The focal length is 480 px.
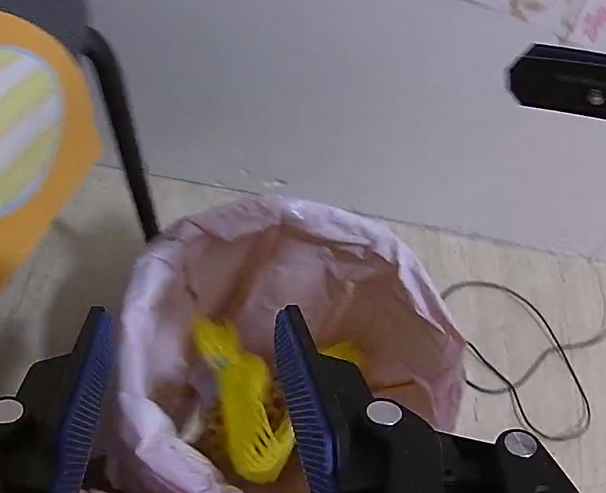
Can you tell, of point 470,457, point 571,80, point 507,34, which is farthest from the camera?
point 507,34

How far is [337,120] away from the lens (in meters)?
0.649

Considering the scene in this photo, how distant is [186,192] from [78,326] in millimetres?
280

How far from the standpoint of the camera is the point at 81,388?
3.25 inches

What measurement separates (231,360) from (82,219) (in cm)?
41.5

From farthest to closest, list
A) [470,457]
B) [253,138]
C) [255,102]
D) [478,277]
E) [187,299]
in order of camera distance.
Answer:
[478,277], [253,138], [255,102], [187,299], [470,457]

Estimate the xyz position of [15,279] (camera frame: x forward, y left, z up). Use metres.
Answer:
(0.609, 0.419, -0.057)

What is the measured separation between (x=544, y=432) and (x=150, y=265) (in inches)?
26.35

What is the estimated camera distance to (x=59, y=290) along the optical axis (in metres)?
0.622

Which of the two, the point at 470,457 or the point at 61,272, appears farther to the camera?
the point at 61,272

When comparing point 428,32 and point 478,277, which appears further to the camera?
point 478,277

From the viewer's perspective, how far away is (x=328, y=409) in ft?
0.280

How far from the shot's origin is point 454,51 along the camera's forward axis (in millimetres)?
548

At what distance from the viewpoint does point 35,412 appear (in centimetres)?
7.3

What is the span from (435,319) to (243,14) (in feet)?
1.327

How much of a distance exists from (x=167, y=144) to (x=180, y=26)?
0.212 m

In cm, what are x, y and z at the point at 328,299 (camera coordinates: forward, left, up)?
(48.8, -2.7, -5.4)

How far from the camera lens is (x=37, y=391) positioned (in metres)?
0.078

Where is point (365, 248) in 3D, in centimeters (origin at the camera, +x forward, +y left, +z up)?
(43.2, -5.7, -0.2)

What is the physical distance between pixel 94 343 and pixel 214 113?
59.7 cm

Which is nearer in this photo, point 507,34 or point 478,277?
point 507,34

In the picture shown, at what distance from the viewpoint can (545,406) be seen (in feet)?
2.249

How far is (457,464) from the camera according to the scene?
0.077 m
